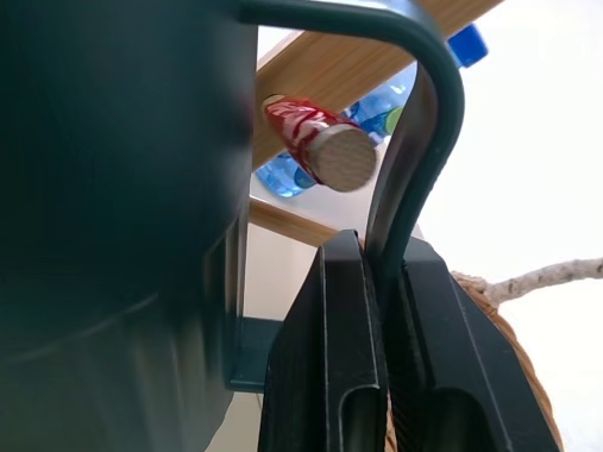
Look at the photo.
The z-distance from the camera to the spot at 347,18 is 2.2 in.
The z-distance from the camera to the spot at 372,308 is 2.6 in.
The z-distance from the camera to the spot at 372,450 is 2.5 in.
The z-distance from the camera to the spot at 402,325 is 2.7 in.
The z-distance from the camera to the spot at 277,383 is 2.4 in.
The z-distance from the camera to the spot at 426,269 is 2.9 in.
